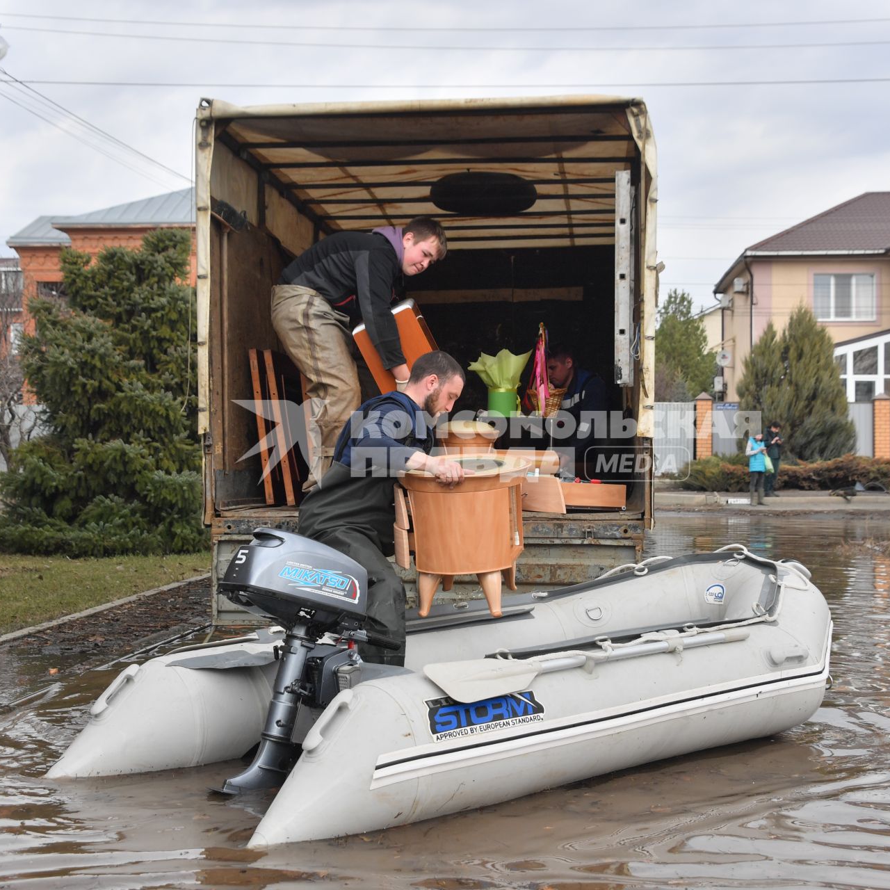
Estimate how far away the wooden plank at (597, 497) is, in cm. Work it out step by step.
Endpoints: (562, 493), (626, 497)
Actual size ≈ 38.3 cm
Apparent size = sqrt((626 - 562)^2 + (497 - 493)^2) = 64 px
Focal length ≈ 1130 px
Depth = focal length * actual size / apparent size = 1130 * 38.3 / 64 = 676.2 cm
